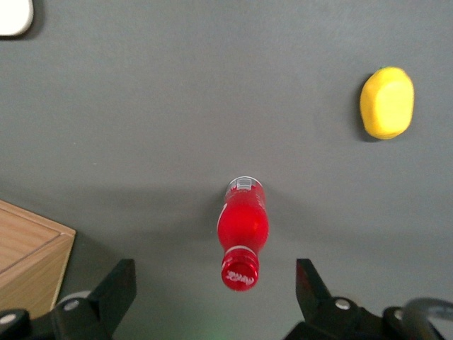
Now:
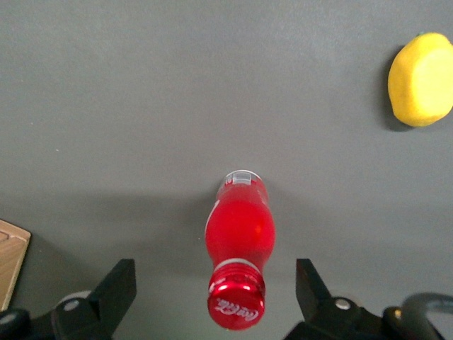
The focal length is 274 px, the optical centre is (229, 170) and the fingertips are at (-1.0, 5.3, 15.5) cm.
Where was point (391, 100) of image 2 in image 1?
[362, 118]
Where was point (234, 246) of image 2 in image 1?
[238, 237]
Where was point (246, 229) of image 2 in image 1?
[247, 225]
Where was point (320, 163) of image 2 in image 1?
[309, 169]
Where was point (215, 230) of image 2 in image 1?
[224, 226]
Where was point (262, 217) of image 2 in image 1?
[259, 215]
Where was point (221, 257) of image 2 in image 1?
[229, 245]
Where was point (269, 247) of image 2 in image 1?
[263, 238]
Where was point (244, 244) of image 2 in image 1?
[245, 235]
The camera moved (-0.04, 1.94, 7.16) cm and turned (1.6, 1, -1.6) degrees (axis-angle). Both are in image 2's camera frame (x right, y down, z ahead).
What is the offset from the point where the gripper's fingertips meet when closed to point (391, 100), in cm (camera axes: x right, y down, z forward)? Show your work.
Match in image 1: (362, 118)
Lens distortion: small
Corrected for the turn = (362, 118) rotated by (-1.6, -1, 1.6) degrees = (357, 130)
Parallax in x = 357 − 391 = -34 px
Pixels from centre = 357 − 229 = 128 px
Depth = (focal length × move right − pixels from centre × move ahead) ÷ parallax = (274 × (-0.04) − 128 × 7.16) ÷ (-34) = (-10.96 − 916.48) ÷ (-34) = -927.44 ÷ (-34) = 27.3 cm
Right of the camera ≈ 16.3 cm
Down from the camera ≈ -7.1 cm
From the fingertips = (right, down, depth) − fingertips = (16.3, -7.1, 27.3) − (-1.0, 5.3, 15.5) = (17.3, -12.4, 11.8) cm
Between the fingers? no
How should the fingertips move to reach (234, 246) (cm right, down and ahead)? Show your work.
Match in image 1: (238, 237)
Lens distortion: small
Corrected for the turn = (238, 237) rotated by (-1.6, -1, 1.6) degrees = (231, 245)
Parallax in x = 231 − 234 = -3 px, too small to triangulate
Depth by eye ≈ 15.8 cm
Right of the camera = (x − centre x) × depth ÷ focal length = (234 − 229) × 15.8 ÷ 274 = 0.3 cm
Down from the camera = (y − centre y) × depth ÷ focal length = (246 − 170) × 15.8 ÷ 274 = 4.4 cm
From the fingertips = (right, down, depth) − fingertips = (0.3, 4.4, 15.8) − (-1.0, 5.3, 15.5) = (1.3, -0.9, 0.3) cm
Between the fingers? yes
